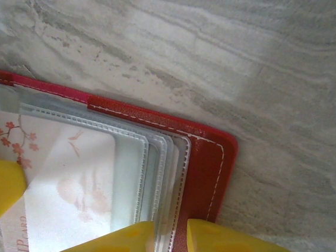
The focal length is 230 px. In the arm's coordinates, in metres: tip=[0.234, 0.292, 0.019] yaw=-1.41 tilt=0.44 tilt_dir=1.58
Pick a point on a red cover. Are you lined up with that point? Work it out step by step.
Red cover: pixel (206, 166)
Spot straight below the gripper: (172, 230)
Offset right in the image ≈ 0.012 m
Offset up in the image ≈ 0.029 m
Image right, in the arm's axes = (cos(yaw), sin(yaw)) = (cos(-1.41), sin(-1.41)) = (0.160, -0.987)
Image up, in the arm's axes = (-sin(yaw), cos(yaw)) = (0.987, 0.160)
Move = offset right × image right + offset up × image up = 0.012 × (0.160, -0.987) + 0.029 × (0.987, 0.160) = (0.031, -0.007) m
Target = tip + move = (0.234, 0.292) + (0.031, -0.007) = (0.265, 0.285) m
Distance to move = √(0.031² + (-0.007)²) = 0.032 m
Lined up (within 0.02 m)? 0.032 ≥ 0.02, so no
